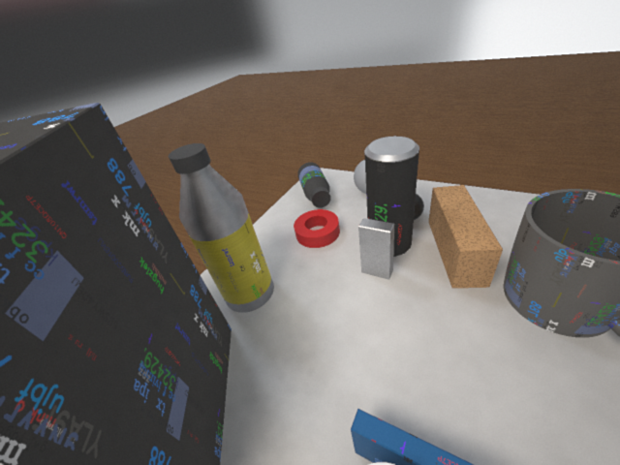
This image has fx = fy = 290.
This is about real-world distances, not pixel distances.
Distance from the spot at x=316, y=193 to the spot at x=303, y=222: 5.4 cm
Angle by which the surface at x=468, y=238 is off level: 0°
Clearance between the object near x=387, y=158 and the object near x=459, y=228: 2.9 cm
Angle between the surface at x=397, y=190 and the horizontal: 90°
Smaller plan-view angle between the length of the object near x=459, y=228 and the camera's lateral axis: 85°
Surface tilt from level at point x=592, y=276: 89°
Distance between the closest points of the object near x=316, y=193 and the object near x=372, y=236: 13.2 cm
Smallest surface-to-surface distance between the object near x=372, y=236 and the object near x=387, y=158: 1.6 cm
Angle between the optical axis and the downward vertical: 51°
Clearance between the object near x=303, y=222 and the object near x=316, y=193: 1.9 cm
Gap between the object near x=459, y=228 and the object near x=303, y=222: 12.0 cm
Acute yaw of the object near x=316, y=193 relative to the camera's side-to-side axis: 78°
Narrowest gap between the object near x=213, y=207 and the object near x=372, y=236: 10.6 cm
